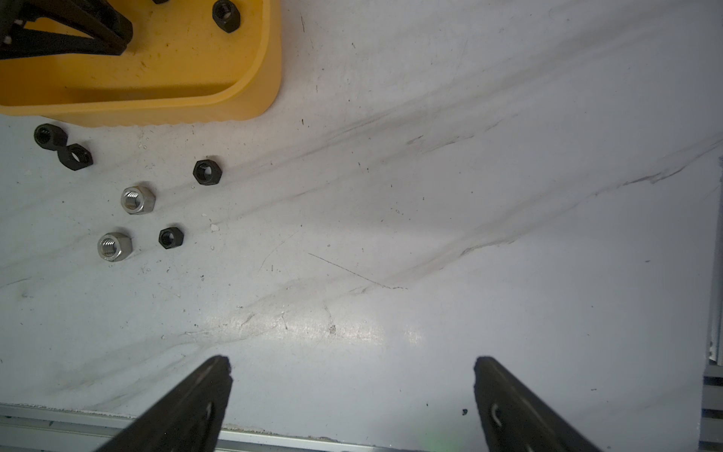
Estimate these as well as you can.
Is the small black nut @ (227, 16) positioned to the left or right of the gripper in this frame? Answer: left
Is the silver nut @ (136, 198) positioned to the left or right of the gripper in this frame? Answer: left
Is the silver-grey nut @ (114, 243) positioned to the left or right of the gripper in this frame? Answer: left
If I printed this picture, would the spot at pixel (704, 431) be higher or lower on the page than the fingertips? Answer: lower
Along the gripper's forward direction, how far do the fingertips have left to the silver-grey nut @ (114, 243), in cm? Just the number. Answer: 15.2
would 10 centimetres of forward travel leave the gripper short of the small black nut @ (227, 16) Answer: yes
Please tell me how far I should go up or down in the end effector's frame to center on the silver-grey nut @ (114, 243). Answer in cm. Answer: down by 3.9
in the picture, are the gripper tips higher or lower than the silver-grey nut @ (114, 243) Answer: lower
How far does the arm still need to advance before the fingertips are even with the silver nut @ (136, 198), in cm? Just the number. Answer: 17.0
